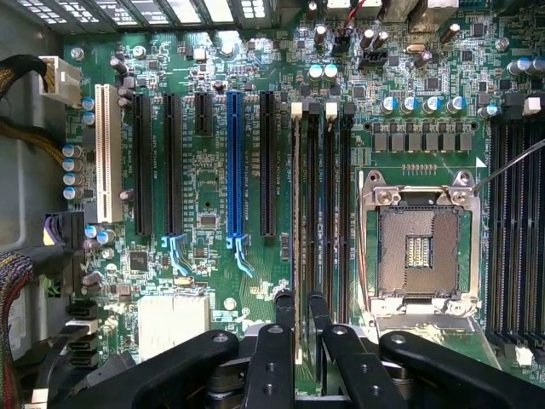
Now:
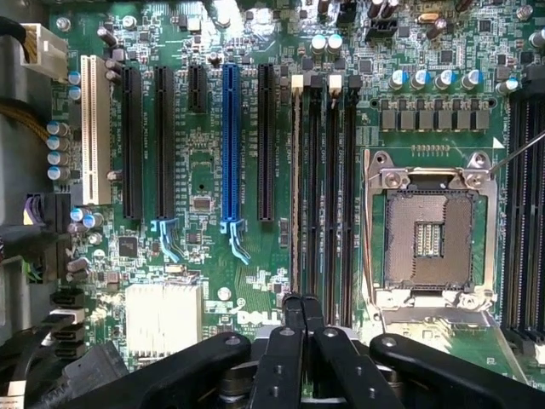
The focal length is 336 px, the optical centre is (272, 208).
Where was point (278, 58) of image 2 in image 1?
[278, 85]
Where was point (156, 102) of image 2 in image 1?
[165, 126]
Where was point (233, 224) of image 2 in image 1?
[238, 239]
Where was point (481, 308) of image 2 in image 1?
[467, 314]
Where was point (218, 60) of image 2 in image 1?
[222, 87]
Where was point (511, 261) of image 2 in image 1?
[494, 270]
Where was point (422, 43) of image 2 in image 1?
[410, 72]
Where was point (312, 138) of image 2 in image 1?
[311, 159]
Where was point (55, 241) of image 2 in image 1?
[71, 257]
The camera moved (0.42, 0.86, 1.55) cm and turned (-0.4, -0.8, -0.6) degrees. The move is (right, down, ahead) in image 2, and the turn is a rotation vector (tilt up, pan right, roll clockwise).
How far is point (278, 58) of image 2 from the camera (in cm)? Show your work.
Match in image 1: (278, 85)
Lens distortion: small
Corrected for the turn = (278, 85) rotated by (0.4, 0.8, 0.6) degrees = (284, 82)
Disparity in y = 82 − 58 = 24 px
Pixels from centre = 82 − 208 = -126 px
Depth = (focal length × move down − pixels from centre × move ahead) / disparity = (336 × 0.86 − (-126) × 1.55) / 24 = (288.96 − (-195.3)) / 24 = 484.26 / 24 = 20.2 cm
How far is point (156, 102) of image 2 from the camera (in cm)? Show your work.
Match in image 1: (165, 126)
Lens distortion: small
Corrected for the turn = (165, 126) rotated by (0.4, 0.8, 0.6) degrees = (171, 123)
Disparity in y = 123 − 102 = 21 px
Pixels from centre = 123 − 208 = -85 px
Depth = (focal length × move down − pixels from centre × move ahead) / disparity = (336 × 0.86 − (-85) × 1.55) / 21 = (288.96 − (-131.75)) / 21 = 420.71 / 21 = 20.0 cm
